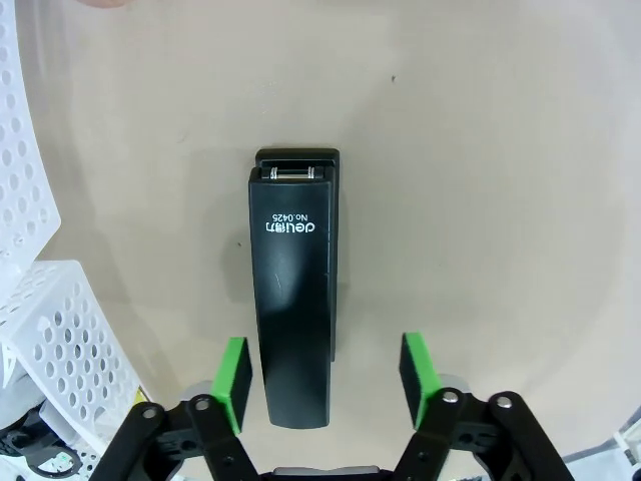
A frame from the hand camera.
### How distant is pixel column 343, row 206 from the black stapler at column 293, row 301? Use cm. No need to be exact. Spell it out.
Five centimetres

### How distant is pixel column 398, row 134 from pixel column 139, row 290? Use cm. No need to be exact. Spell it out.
Fifteen centimetres

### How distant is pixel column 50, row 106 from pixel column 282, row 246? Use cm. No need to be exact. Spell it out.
Thirteen centimetres

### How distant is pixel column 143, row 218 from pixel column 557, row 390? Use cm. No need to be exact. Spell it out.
Thirty-one centimetres

